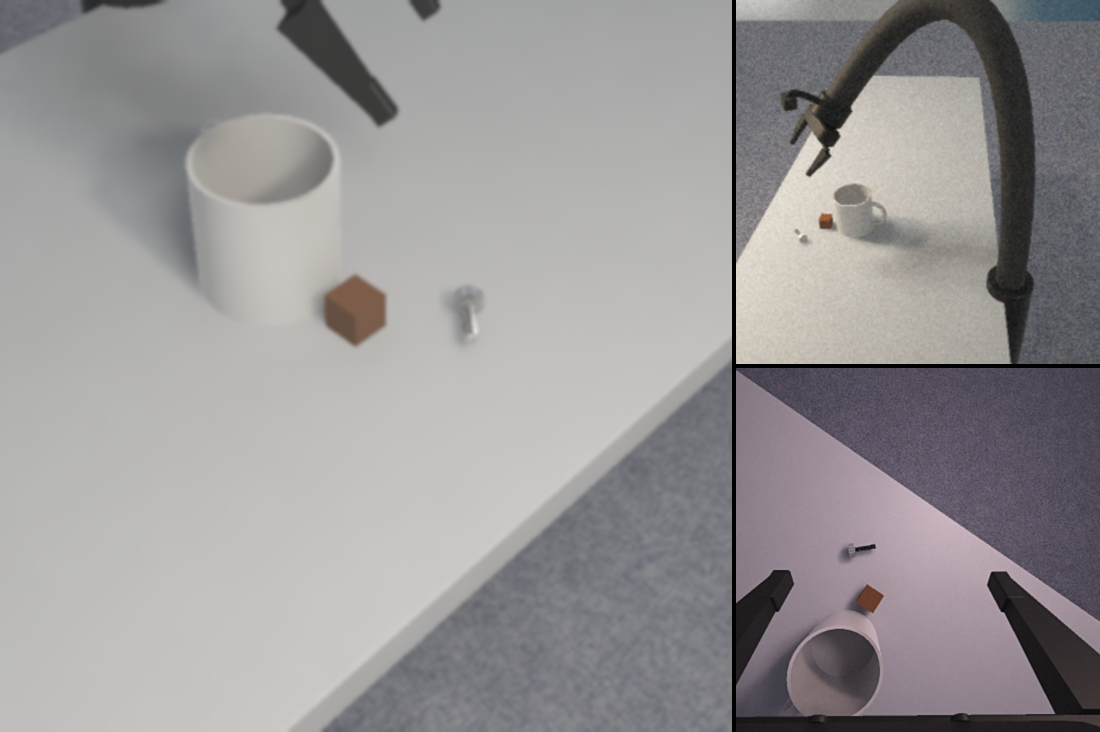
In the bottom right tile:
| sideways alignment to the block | left 2.9 cm |
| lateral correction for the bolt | left |
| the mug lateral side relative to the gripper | left |
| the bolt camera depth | 29.3 cm |
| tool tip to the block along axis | 10.7 cm |
